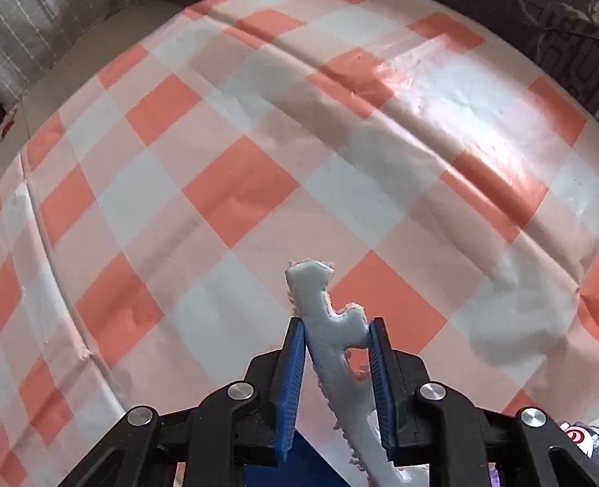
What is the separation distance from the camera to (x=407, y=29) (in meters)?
0.244

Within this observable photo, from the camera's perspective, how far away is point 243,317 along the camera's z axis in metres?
0.187

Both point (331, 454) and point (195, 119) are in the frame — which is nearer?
point (331, 454)

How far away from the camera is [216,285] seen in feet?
0.642

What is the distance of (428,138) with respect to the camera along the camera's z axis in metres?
0.196

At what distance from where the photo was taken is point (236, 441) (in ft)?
0.205

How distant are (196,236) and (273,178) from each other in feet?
0.205

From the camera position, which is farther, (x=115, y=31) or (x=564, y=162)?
(x=115, y=31)

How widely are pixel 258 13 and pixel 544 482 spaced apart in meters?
0.375

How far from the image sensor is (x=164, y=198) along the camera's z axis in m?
0.222

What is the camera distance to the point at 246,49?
255 mm

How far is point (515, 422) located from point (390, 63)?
24.8 centimetres

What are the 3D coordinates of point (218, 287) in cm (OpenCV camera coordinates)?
(-4.9, 2.6, 19.5)

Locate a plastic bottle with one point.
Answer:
(596,440)

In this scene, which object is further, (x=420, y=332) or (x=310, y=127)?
(x=310, y=127)

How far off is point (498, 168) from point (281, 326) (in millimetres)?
167

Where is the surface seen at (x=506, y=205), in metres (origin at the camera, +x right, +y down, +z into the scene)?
(0.126, -0.024, 0.175)

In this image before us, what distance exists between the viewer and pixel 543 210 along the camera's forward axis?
169 millimetres
